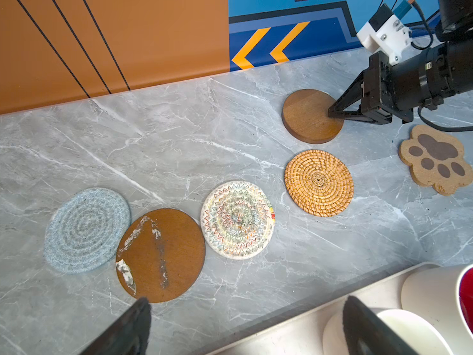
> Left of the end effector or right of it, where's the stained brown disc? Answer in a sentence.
That's left.
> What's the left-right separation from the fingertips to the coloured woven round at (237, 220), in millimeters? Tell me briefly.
Probably 12 mm left.
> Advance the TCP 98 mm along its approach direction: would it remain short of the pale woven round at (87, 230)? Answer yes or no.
Yes
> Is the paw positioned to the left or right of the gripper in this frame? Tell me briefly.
Right, judging by the image.
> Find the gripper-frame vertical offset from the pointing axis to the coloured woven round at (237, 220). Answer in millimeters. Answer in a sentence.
Go 85 mm down.
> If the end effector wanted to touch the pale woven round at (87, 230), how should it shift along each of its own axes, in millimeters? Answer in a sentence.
You'd move 210 mm left, 88 mm down and 171 mm forward.
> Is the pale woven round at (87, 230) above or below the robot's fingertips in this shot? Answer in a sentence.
In the shot, the pale woven round at (87, 230) is above the robot's fingertips.
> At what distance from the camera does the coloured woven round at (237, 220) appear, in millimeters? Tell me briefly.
About 301 mm from the camera.
